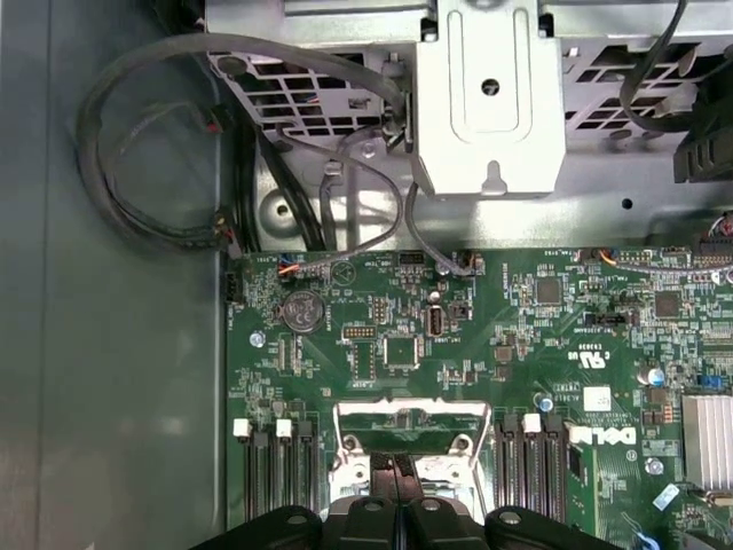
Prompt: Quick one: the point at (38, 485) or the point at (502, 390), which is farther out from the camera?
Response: The point at (502, 390) is the more distant one.

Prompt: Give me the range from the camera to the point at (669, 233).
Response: Estimated at 0.238 m.

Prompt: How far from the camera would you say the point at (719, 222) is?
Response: I'd say 0.220 m.

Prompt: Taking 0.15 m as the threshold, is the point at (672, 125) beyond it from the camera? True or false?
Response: True

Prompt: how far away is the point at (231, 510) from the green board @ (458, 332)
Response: Just about 0.144 m.

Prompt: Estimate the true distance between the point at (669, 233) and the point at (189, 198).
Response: About 0.242 m, straight-line.

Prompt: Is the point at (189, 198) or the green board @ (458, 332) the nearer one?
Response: Pretty sure it's the point at (189, 198).

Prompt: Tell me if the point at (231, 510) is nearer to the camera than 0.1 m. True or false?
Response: False

